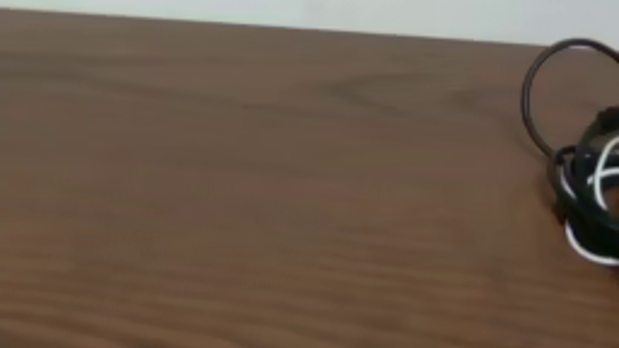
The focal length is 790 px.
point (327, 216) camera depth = 16.2in
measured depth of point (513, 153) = 18.4in
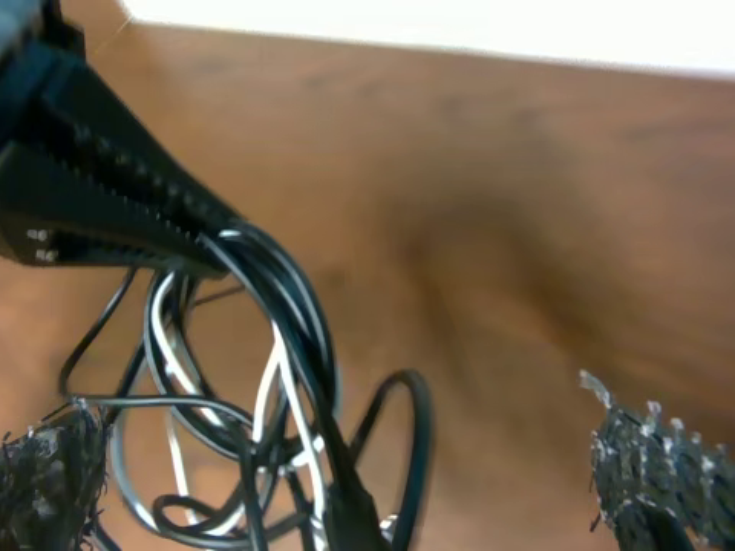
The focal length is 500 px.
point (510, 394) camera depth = 15.2in
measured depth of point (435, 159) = 21.2in
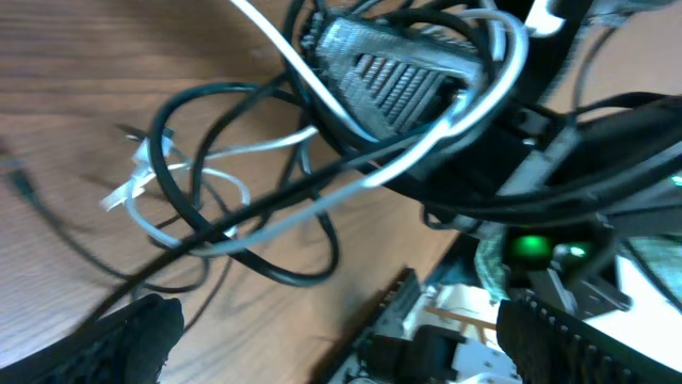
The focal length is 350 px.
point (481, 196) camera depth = 5.8in
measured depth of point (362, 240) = 23.0in
